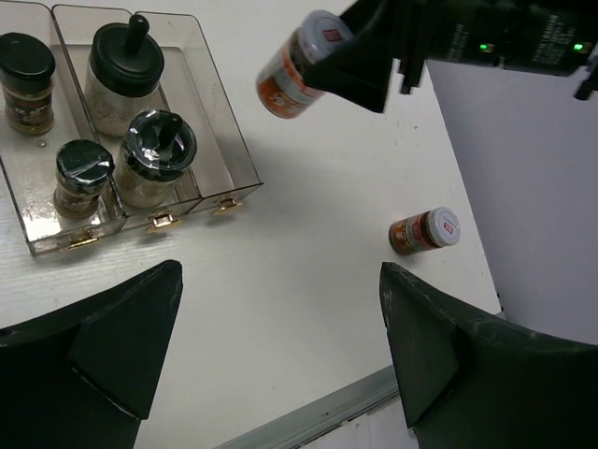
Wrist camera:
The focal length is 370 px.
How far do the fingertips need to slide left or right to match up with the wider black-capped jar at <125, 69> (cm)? left: 14.4 centimeters
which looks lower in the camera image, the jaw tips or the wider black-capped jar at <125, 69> the jaw tips
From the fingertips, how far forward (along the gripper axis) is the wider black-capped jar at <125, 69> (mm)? 231 millimeters
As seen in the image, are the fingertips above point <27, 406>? yes
